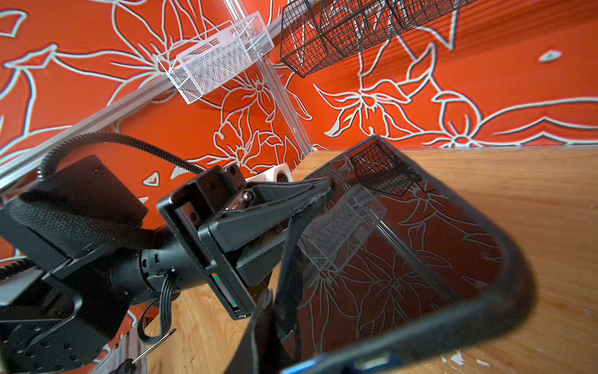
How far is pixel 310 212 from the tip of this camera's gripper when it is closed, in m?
0.048

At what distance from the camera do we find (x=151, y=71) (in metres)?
0.541

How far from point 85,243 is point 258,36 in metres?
0.645

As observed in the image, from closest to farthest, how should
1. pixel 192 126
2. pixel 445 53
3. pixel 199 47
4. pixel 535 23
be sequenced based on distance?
pixel 535 23 → pixel 445 53 → pixel 199 47 → pixel 192 126

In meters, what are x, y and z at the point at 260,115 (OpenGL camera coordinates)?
(-0.112, 0.216, -0.741)

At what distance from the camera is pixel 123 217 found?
161mm

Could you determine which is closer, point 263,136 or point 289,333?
point 289,333

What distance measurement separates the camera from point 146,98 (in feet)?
1.704

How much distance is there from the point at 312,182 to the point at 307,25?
520 millimetres

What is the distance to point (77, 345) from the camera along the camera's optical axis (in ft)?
0.501

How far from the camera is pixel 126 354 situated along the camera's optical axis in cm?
49.2

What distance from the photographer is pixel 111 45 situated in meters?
0.490

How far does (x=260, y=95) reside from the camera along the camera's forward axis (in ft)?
2.409

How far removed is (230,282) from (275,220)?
5.0 cm

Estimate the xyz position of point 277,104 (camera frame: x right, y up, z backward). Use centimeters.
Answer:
(-5.4, 26.5, -77.8)

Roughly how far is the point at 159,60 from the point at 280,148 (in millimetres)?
433

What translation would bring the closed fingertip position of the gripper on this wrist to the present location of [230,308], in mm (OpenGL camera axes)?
(-43, -35, -56)

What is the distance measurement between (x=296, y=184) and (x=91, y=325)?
17.8cm

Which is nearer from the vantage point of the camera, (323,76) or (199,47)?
(199,47)

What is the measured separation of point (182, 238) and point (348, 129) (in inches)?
24.38

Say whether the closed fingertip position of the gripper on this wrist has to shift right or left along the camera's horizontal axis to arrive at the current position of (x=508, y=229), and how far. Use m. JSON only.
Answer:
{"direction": "right", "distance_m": 0.305}

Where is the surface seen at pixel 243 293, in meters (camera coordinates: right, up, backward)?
(-0.032, -0.070, -0.140)

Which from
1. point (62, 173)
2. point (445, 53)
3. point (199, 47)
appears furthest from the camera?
point (199, 47)

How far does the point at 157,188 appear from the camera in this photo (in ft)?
1.882

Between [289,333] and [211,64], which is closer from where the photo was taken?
[289,333]

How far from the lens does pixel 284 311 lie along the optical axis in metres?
0.078

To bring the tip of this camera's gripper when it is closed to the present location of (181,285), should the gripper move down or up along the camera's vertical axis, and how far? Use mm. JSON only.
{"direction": "down", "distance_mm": 25}
